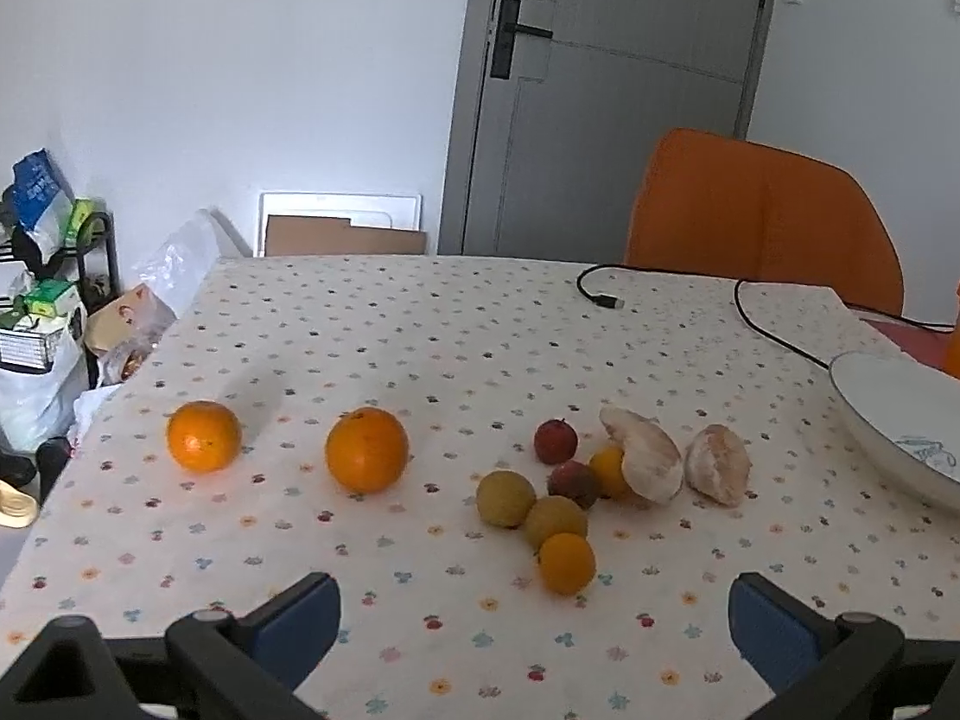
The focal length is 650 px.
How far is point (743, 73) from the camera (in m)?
1.671
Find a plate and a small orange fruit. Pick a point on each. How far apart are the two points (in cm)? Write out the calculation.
Plate: pixel (940, 437), depth ≈ 45.2 cm
Small orange fruit: pixel (369, 445), depth ≈ 29.8 cm
Offset across the image ≈ 40.5 cm
Depth offset = 45.2 − 29.8 = 15.4 cm
Total distance = √(offset across the image² + depth offset²) = √(40.5² + 15.4²) = 43.3 cm
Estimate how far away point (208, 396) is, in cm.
36.1
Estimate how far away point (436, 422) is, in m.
0.375
